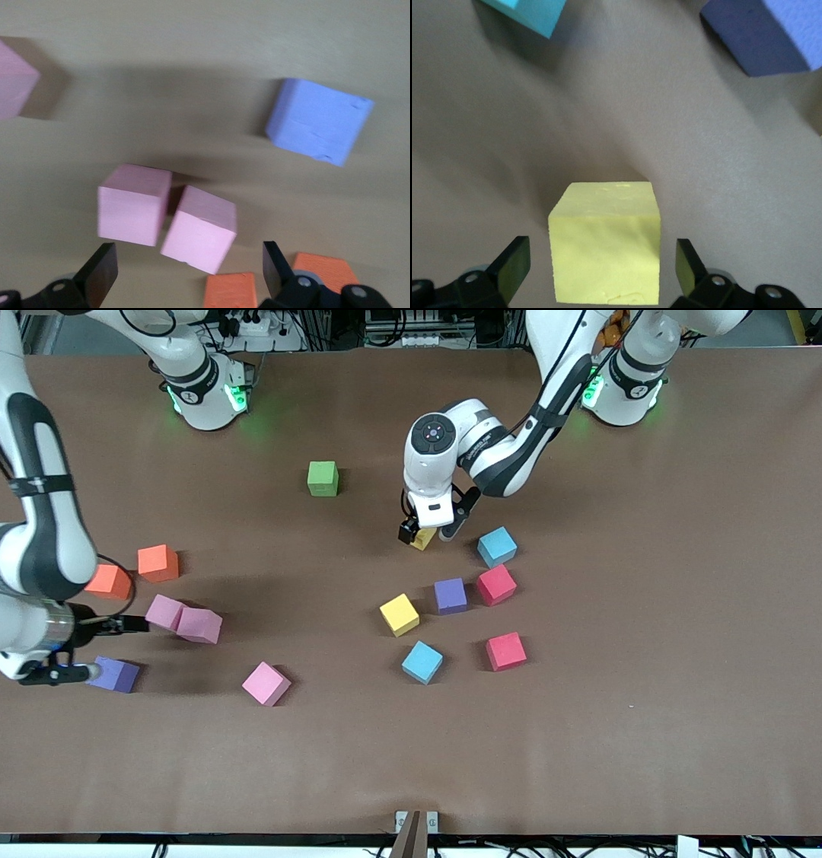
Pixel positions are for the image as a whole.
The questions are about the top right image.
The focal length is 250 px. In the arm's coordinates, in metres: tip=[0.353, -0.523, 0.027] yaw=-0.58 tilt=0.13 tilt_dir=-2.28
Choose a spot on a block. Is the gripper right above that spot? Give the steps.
Block: at (605, 219)
Where the gripper would land: (603, 251)
Gap right in the image ≈ 0.004 m
Gap up in the image ≈ 0.032 m
Image right, in the arm's axes = (cos(yaw), sin(yaw)) = (cos(-0.58), sin(-0.58)) = (0.836, -0.548)
Image up, in the arm's axes = (-sin(yaw), cos(yaw)) = (0.548, 0.836)
Move = gap right · image right + gap up · image up = 0.004 · (0.836, -0.548) + 0.032 · (0.548, 0.836) = (0.021, 0.025) m
Target = tip + move = (0.353, -0.523) + (0.021, 0.025) = (0.374, -0.498) m
Distance to move = √(0.021² + 0.025²) = 0.033 m
Lined up (within 0.02 m)? 0.033 ≥ 0.02, so no
